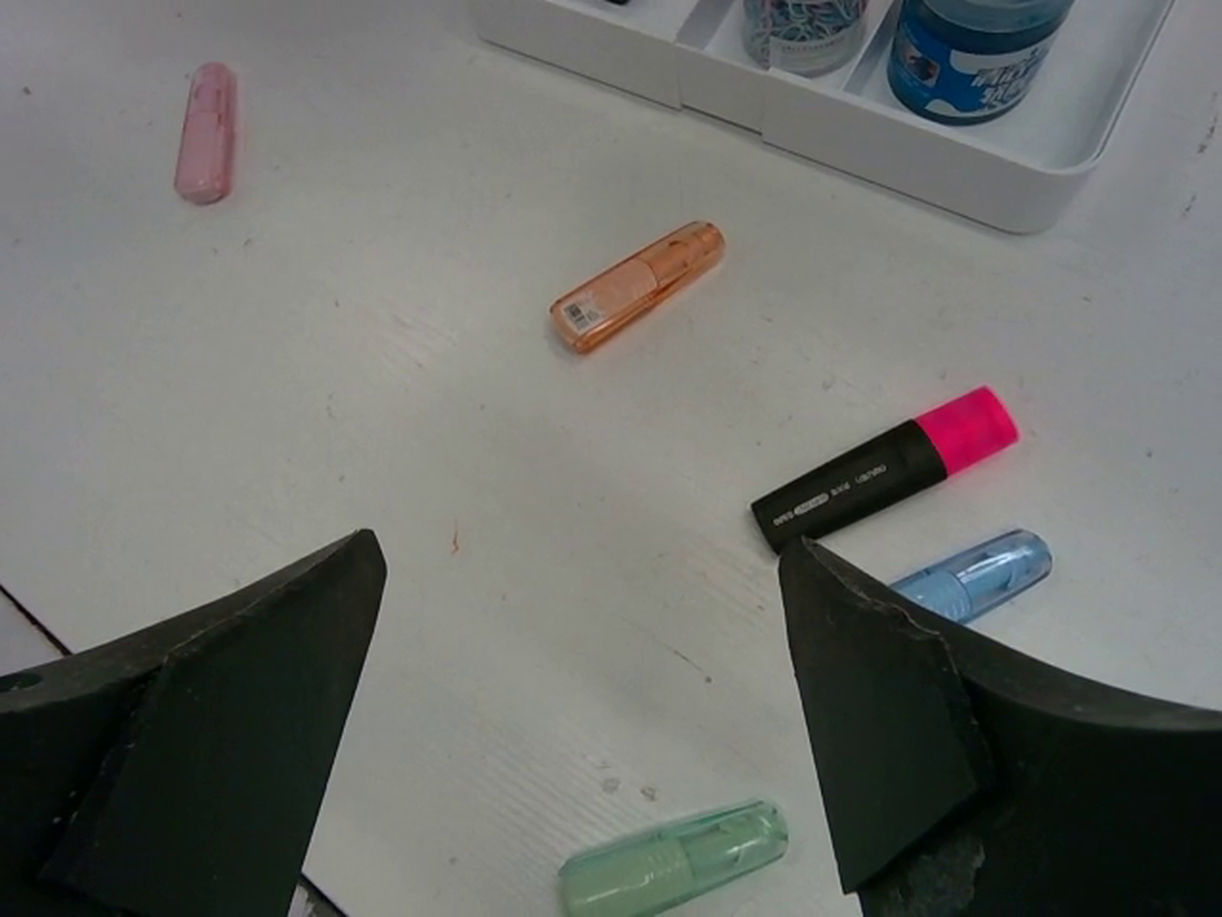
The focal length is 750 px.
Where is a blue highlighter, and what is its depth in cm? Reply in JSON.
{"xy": [982, 577], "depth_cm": 27.5}
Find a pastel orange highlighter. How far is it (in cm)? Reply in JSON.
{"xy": [592, 314], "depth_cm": 32.7}
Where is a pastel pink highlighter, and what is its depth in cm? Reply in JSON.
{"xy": [210, 128], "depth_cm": 39.4}
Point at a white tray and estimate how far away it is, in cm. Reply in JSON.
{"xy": [1007, 172], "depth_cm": 29.3}
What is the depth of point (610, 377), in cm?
33.3
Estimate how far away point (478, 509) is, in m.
0.33
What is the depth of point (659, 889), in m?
0.26
